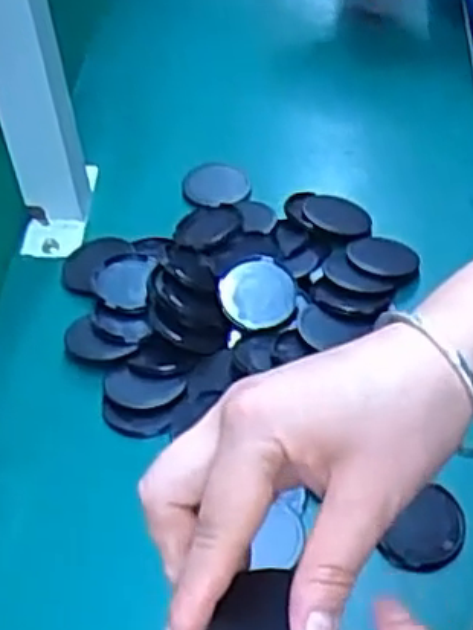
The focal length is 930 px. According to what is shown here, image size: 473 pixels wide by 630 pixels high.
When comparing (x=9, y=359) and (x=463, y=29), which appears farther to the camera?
(x=463, y=29)

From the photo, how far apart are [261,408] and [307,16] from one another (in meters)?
0.685

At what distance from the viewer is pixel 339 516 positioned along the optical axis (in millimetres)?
298

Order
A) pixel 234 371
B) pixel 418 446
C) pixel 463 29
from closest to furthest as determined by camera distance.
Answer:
1. pixel 418 446
2. pixel 234 371
3. pixel 463 29

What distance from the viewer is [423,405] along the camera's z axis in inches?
11.90

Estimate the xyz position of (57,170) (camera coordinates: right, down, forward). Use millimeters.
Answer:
(-122, -100, 672)

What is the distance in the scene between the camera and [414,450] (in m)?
0.300

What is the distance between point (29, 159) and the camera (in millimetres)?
668

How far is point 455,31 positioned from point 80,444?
21.78 inches

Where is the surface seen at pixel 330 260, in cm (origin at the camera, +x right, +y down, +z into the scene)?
(6.5, -3.8, 63.9)

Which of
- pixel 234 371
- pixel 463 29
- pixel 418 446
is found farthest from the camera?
pixel 463 29

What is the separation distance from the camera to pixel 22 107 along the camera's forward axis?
0.640 metres

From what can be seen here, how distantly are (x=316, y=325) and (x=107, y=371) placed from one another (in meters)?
0.134

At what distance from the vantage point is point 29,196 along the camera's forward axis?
0.687 meters

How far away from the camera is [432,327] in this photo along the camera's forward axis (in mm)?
317

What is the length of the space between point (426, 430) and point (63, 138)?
430mm

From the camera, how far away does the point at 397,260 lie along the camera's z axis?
64.0 centimetres

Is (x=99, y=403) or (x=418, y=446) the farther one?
(x=99, y=403)

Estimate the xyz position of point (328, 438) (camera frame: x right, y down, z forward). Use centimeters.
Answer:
(3.0, 4.0, 29.7)

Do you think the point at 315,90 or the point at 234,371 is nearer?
the point at 234,371

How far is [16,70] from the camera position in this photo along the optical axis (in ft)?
2.026

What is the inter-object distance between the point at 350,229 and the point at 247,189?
88 millimetres

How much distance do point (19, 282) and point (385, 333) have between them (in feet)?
1.315
